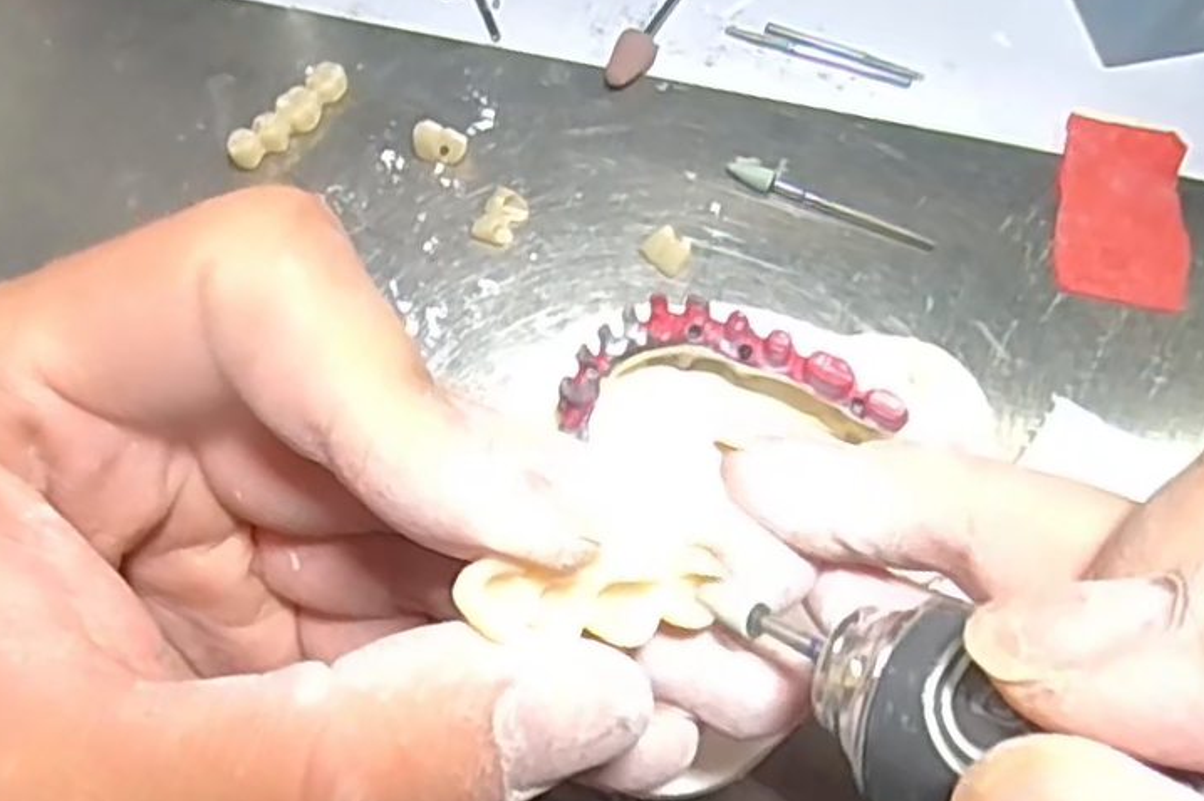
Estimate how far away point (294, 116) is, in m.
0.234
